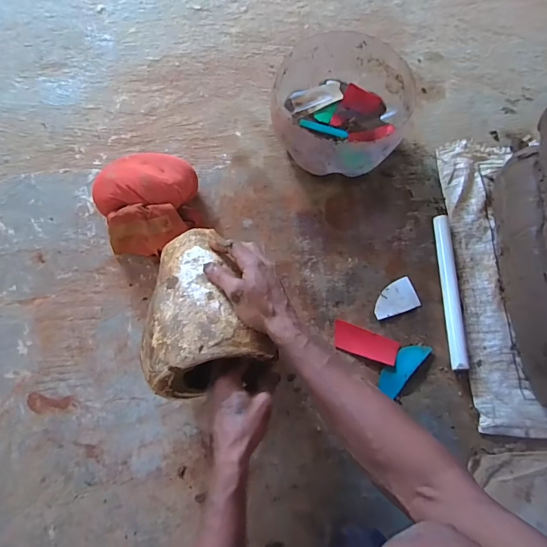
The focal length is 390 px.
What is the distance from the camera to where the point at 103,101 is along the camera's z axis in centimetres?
79.5

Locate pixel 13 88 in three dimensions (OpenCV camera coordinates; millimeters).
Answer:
(-530, -378, 804)

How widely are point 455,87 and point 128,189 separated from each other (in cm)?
68.5

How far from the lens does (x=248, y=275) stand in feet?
1.646

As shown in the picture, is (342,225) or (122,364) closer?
(122,364)

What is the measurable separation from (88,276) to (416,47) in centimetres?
81.3

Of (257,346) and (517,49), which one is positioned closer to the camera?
(257,346)

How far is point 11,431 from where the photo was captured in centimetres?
61.4

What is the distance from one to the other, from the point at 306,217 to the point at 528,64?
59.5 cm

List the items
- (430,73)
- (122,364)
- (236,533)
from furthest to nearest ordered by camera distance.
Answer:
1. (430,73)
2. (122,364)
3. (236,533)

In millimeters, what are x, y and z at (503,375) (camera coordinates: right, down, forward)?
(372, 166, 638)

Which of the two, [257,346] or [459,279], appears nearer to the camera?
[257,346]

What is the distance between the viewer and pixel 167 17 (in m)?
0.866

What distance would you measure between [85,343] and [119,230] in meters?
0.197

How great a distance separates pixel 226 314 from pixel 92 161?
46.4 cm

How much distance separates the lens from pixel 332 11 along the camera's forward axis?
880 millimetres

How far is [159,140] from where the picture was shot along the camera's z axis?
0.770 meters

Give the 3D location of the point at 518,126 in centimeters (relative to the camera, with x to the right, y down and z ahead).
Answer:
(48.7, -29.2, 78.4)

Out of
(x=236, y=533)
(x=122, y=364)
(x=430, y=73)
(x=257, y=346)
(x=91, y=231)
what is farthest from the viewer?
(x=430, y=73)

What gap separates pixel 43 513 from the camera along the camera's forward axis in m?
0.577

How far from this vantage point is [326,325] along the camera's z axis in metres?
0.663

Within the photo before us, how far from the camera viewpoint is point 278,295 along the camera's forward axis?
511 millimetres

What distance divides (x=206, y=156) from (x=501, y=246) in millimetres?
556
